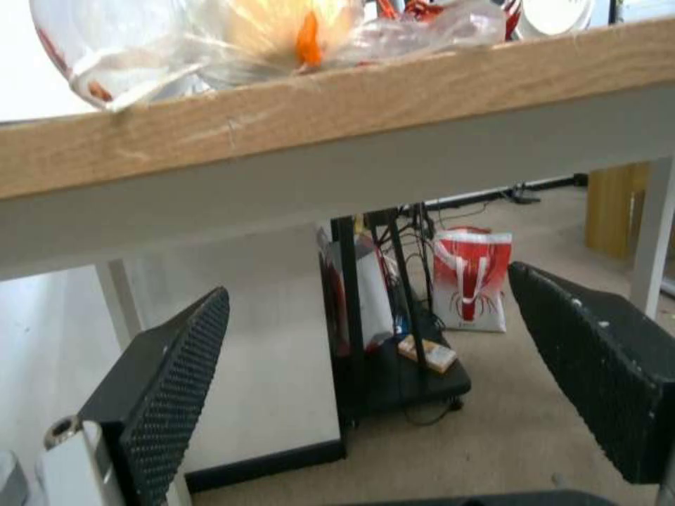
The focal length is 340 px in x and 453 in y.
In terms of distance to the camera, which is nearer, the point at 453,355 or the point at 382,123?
the point at 382,123

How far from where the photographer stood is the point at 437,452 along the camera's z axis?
37.74 inches

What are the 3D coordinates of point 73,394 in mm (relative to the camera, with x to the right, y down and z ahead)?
(-681, 256, 862)

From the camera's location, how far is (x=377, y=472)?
36.57 inches

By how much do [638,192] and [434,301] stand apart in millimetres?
1194

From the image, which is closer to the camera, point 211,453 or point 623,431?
point 623,431

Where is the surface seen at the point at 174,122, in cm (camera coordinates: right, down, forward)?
(-6.7, -4.2, 13.7)

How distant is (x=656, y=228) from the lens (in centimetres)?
79.9

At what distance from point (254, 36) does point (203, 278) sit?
0.734 meters

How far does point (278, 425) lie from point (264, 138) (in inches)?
35.49

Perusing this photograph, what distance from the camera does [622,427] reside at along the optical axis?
2.89 inches

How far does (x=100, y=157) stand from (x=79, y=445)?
105 mm

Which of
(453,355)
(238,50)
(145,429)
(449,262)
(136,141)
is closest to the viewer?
(145,429)

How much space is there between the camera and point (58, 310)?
80.5cm

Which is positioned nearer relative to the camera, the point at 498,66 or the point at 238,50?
the point at 498,66

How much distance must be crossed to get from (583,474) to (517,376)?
13.20 inches

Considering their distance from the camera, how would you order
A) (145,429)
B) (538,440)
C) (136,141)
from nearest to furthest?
(145,429), (136,141), (538,440)

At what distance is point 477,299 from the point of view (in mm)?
1352

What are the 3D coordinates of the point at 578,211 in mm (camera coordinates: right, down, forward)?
(1738, -267, 2497)

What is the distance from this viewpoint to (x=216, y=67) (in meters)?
0.159

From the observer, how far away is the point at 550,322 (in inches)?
3.81

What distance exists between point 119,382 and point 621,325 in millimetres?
116

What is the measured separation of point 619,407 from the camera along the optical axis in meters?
0.074
